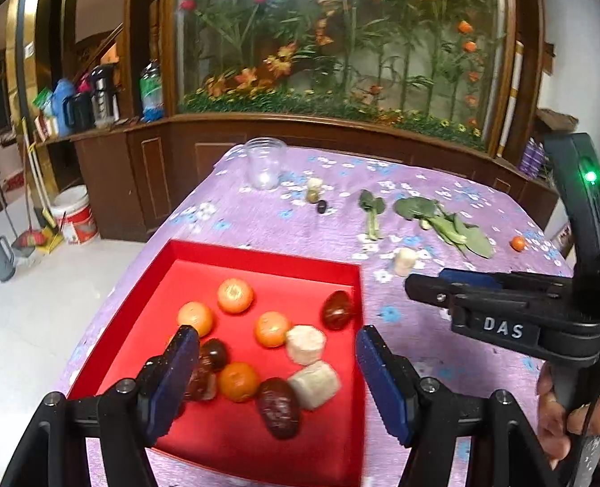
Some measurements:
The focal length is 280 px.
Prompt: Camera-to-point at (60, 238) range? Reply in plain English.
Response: That's 1.41 m.

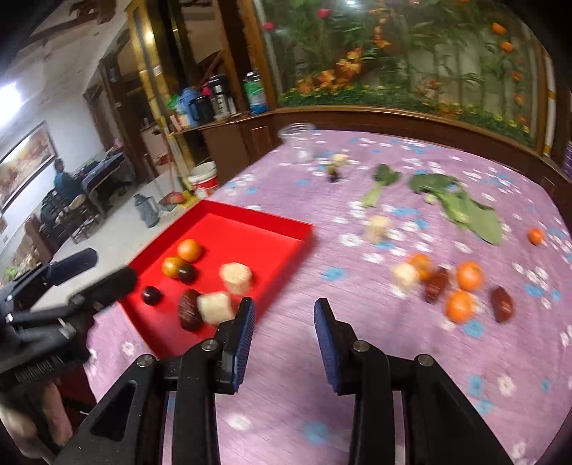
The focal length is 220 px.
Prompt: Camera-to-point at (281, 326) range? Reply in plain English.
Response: That's 0.22 m.

